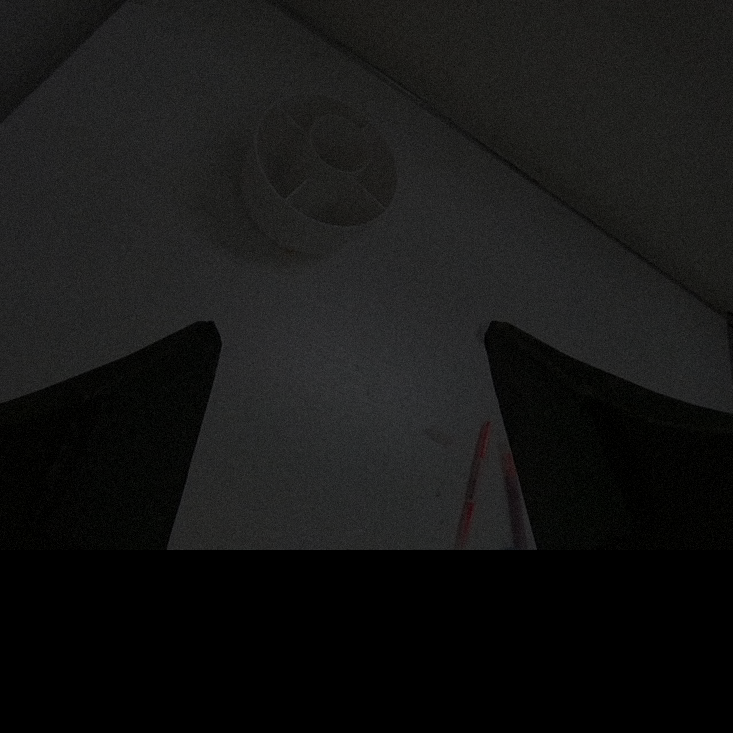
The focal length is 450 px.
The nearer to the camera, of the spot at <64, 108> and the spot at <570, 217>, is the spot at <64, 108>.
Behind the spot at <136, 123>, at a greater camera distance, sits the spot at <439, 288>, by 109 millimeters.
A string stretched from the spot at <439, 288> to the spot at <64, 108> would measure 440 millimeters.
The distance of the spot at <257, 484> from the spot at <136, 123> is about 374 millimeters.
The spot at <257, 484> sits 400 millimeters from the camera.
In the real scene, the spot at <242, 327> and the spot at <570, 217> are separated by 567 millimeters, point to point.
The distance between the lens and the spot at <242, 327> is 438 millimeters.
